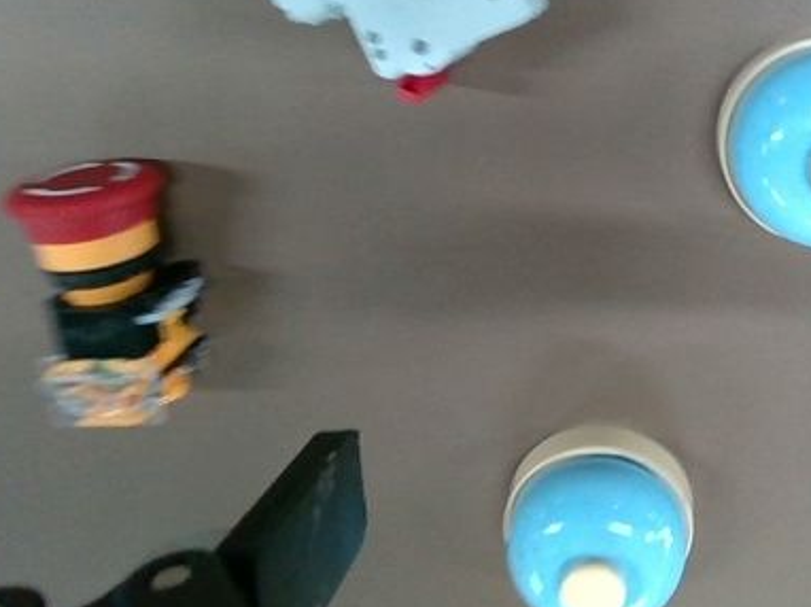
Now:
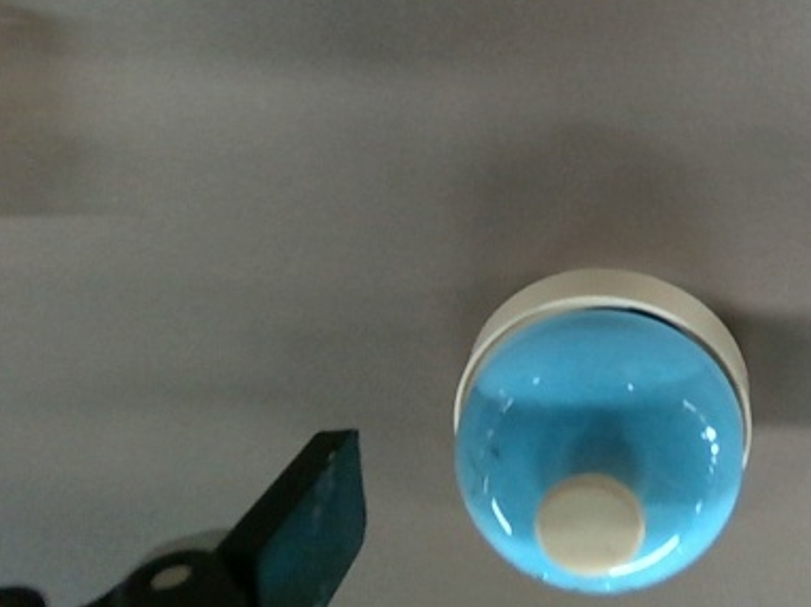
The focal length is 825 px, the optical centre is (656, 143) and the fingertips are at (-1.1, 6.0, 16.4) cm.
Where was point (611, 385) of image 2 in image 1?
[605, 504]
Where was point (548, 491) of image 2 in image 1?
[566, 570]
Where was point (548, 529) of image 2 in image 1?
[566, 594]
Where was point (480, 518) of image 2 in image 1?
[522, 589]
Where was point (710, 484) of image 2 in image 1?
[666, 564]
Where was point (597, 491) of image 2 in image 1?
[596, 569]
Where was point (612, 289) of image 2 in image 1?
[605, 441]
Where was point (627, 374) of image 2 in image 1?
[614, 498]
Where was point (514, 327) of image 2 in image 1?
[544, 465]
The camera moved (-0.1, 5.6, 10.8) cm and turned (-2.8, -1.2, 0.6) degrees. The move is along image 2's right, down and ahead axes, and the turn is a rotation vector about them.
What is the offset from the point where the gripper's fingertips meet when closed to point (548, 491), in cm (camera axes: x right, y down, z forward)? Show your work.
Same point in image 1: (566, 570)
Lens distortion: small
Corrected for the turn = (566, 570) rotated by (2.8, 1.2, -0.6) degrees = (590, 520)
Disparity in x = 590 - 548 = 42 px
Pixels from centre = 590 - 656 = -66 px
Depth = (focal length * move right - pixels from centre * move ahead) / disparity = (825 * (-0.1) - (-66) * 10.8) / 42 = (-82.5 - (-712.8)) / 42 = 630.3 / 42 = 15.0 cm
Right of the camera = (x - centre x) * depth / focal length = (548 - 656) * 15.0 / 825 = -2.0 cm
Down from the camera = (y - centre y) * depth / focal length = (491 - 143) * 15.0 / 825 = 6.3 cm
From the fingertips = (right, down, depth) - fingertips = (-2.0, 6.3, 15.0) - (-1.1, 6.0, 16.4) = (-0.9, 0.3, -1.4) cm
Would closing now pinch that exact spot? yes
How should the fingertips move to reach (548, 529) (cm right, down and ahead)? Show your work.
Same point in image 1: (566, 594)
Lens distortion: small
Corrected for the turn = (566, 594) rotated by (2.8, 1.2, -0.6) degrees = (590, 543)
Disparity in x = 590 - 548 = 42 px
Pixels from centre = 590 - 656 = -66 px
Depth = (focal length * move right - pixels from centre * move ahead) / disparity = (825 * (-0.1) - (-66) * 10.8) / 42 = (-82.5 - (-712.8)) / 42 = 630.3 / 42 = 15.0 cm
Right of the camera = (x - centre x) * depth / focal length = (548 - 656) * 15.0 / 825 = -2.0 cm
Down from the camera = (y - centre y) * depth / focal length = (529 - 143) * 15.0 / 825 = 7.0 cm
From the fingertips = (right, down, depth) - fingertips = (-2.0, 7.0, 15.0) - (-1.1, 6.0, 16.4) = (-0.9, 1.0, -1.4) cm
Would closing now pinch that exact spot? yes
